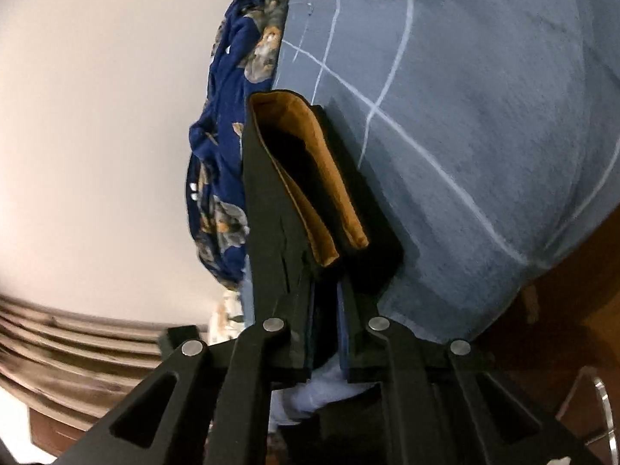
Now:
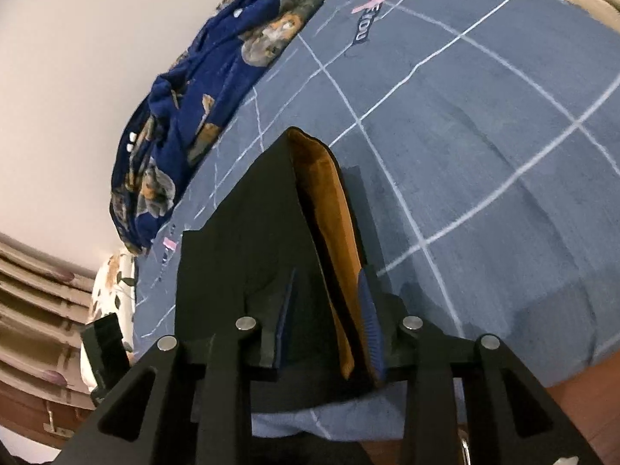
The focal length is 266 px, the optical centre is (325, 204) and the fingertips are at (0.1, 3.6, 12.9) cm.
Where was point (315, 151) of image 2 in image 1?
[284, 98]
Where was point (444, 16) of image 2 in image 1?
out of view
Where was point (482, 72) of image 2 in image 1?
out of view
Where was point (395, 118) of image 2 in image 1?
[342, 42]
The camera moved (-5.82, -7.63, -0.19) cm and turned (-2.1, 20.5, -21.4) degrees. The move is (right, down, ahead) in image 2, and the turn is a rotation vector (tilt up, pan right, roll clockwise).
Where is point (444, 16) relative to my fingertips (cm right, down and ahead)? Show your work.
In image 1: out of view, so can't triangulate
Estimated depth ≈ 18.4 cm
Right of the camera ≈ 11.1 cm
Down from the camera ≈ -17.7 cm
From the fingertips = (right, down, depth) − fingertips = (11.1, -17.7, 18.4) − (0.1, 3.6, 12.9) = (11.0, -21.3, 5.5) cm
Between the fingers? no
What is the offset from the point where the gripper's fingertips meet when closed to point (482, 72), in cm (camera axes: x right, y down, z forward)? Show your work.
In image 1: out of view, so can't triangulate
Estimated depth ≈ 14.6 cm
Right of the camera ≈ 11.1 cm
Down from the camera ≈ -9.3 cm
From the fingertips = (right, down, depth) − fingertips = (11.1, -9.3, 14.6) − (0.1, 3.6, 12.9) = (11.0, -12.9, 1.7) cm
Between the fingers? no
